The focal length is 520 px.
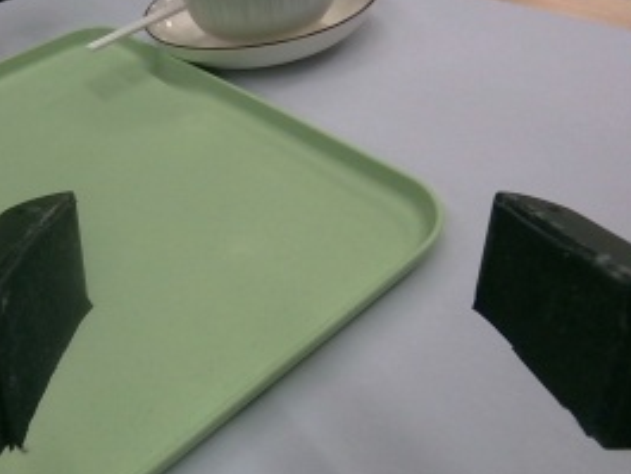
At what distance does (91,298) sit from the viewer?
8.94 inches

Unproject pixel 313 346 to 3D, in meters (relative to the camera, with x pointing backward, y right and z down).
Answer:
(-0.197, -0.001, 0.042)

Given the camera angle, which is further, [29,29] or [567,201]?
[29,29]

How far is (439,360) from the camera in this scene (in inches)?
7.81

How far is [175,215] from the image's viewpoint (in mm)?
264

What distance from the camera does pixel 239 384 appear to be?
19.2 centimetres

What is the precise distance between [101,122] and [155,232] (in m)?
0.128

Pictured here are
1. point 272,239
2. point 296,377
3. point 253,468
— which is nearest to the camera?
point 253,468

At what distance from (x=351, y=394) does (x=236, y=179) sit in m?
0.139

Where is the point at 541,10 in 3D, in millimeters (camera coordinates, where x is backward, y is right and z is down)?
(-410, 168, -170)

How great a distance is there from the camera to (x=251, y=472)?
0.560 feet

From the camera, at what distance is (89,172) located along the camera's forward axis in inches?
11.72

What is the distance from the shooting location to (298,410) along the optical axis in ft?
0.611

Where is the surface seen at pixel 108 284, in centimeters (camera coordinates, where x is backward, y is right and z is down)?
(-23.2, -9.7, 2.2)

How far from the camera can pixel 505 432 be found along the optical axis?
177mm

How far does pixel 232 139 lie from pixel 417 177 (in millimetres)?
112

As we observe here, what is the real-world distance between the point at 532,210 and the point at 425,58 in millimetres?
302

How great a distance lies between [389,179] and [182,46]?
0.189m

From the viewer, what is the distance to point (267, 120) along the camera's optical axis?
0.315 meters

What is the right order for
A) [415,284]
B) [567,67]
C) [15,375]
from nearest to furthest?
1. [15,375]
2. [415,284]
3. [567,67]

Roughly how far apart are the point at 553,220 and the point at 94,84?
0.371m

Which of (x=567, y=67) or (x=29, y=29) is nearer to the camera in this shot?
(x=567, y=67)

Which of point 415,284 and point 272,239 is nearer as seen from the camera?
point 415,284
